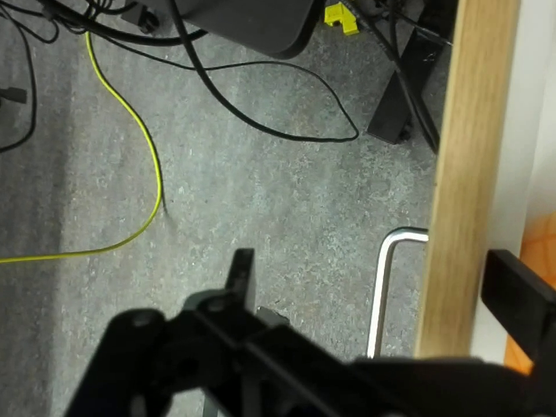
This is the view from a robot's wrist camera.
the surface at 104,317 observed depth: 141.7 cm
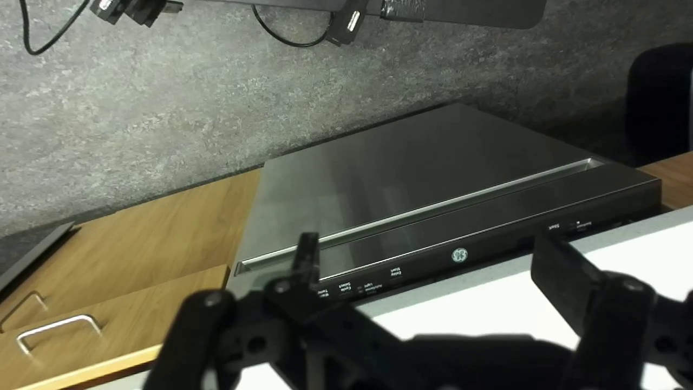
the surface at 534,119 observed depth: 130.8 cm
